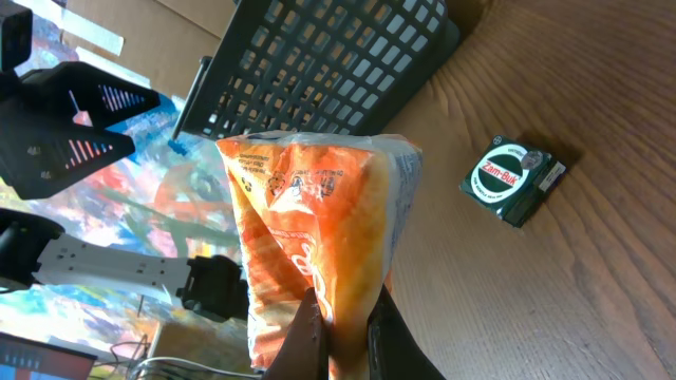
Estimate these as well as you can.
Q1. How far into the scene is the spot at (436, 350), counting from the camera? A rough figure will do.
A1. 31 centimeters

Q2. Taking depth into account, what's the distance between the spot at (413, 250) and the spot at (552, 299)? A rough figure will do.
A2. 16 centimeters

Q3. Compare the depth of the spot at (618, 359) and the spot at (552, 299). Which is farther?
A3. the spot at (552, 299)

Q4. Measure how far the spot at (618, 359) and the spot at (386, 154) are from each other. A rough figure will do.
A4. 23 centimeters

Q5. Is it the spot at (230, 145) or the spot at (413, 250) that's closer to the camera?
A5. the spot at (230, 145)

